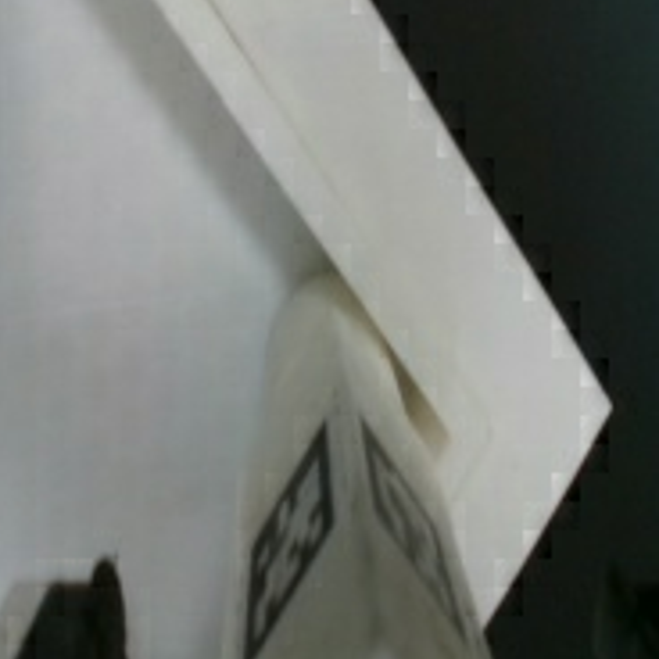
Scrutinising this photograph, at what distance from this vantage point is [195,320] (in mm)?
149

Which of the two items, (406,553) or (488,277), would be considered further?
(488,277)

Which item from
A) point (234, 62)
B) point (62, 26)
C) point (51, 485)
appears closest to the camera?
point (234, 62)

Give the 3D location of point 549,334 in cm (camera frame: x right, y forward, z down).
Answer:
(5.0, 12.9, 0.1)

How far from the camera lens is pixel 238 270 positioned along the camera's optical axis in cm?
14.7

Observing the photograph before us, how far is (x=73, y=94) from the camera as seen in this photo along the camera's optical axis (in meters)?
0.136

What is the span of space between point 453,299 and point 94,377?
0.306ft

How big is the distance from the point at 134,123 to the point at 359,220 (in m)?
0.059

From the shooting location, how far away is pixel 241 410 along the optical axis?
0.155m

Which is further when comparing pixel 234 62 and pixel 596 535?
pixel 596 535

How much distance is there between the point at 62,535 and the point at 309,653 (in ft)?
0.364

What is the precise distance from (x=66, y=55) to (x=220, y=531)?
0.080m

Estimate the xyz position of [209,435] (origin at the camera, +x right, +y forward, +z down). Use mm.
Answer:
(-33, 155, 16)

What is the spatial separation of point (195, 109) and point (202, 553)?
71 mm

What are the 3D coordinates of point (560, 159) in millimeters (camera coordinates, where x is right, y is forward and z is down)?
(61, 150, -25)

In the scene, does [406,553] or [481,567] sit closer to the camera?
[406,553]

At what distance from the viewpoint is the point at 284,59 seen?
113 mm

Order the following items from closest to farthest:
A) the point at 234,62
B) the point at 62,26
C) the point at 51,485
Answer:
the point at 234,62 < the point at 62,26 < the point at 51,485

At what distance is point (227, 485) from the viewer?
159 millimetres

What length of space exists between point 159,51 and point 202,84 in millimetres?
11

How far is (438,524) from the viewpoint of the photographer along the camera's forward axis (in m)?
0.107

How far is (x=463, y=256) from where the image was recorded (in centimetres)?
12.4

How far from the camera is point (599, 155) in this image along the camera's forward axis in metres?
0.150
